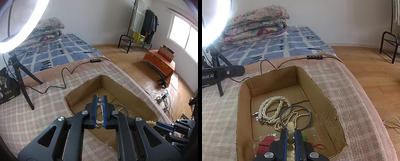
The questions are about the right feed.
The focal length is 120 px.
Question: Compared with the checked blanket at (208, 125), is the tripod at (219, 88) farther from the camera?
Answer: yes

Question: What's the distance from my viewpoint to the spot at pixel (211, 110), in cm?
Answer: 30 centimetres from the camera.

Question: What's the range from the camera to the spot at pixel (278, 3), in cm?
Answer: It's 126 centimetres away.

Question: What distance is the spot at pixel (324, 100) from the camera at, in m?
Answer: It's 0.22 metres away.

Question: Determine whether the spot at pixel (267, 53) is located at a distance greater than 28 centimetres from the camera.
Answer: yes

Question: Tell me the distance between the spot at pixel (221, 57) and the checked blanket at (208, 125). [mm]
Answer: Around 261 millimetres.

